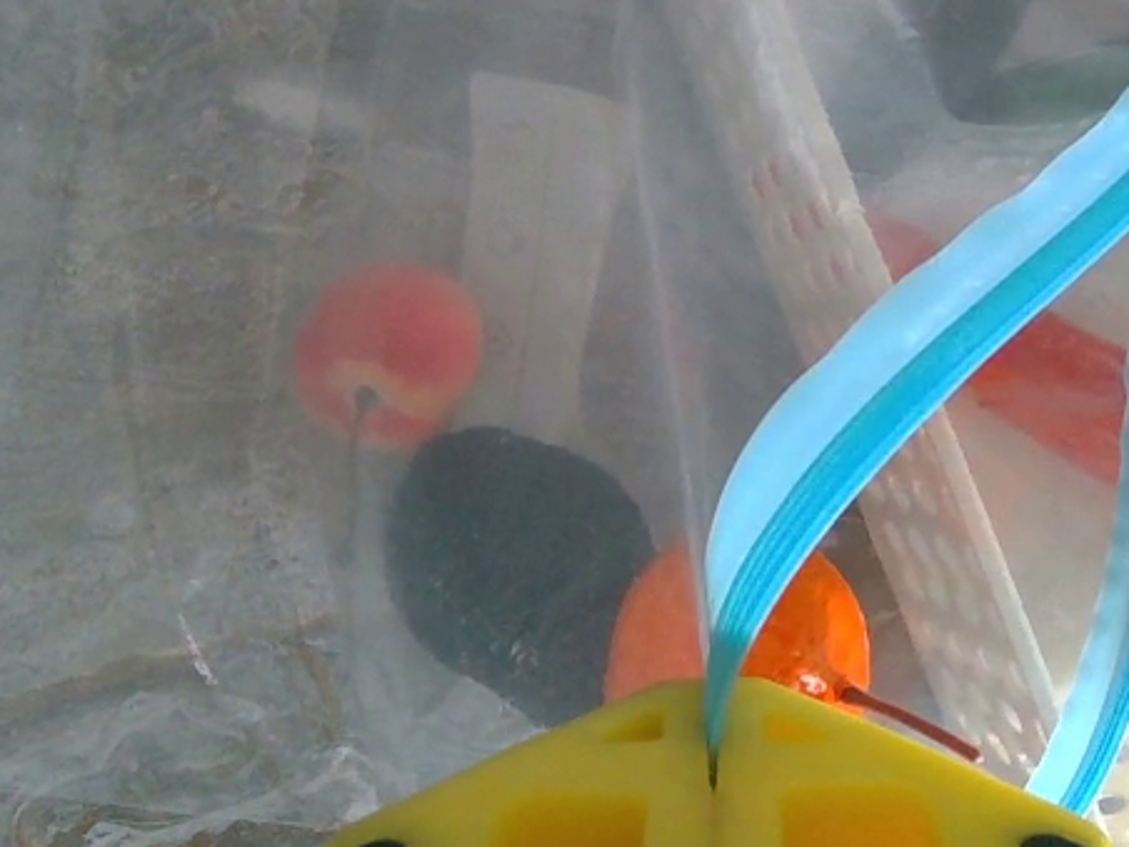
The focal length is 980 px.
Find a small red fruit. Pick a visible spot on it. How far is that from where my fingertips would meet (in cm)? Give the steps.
Where the fingertips would meet: at (705, 735), depth ≈ 9.3 cm
Small red fruit: at (388, 348), depth ≈ 25.9 cm
Ahead = object depth - fingertip depth = 25.9 - 9.3 = 16.6 cm
Right of the fingertips ≈ -8.1 cm
Down from the fingertips ≈ -4.0 cm
Total distance = √(ahead² + right² + down²) = √(16.6² + (-8.1)² + (-4.0)²) = 18.9 cm
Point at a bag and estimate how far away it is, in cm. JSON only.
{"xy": [183, 143], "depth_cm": 24.9}
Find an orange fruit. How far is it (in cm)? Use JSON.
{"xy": [813, 628], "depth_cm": 20.5}
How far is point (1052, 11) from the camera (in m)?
0.31
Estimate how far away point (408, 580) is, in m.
0.26
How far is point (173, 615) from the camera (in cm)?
24.2
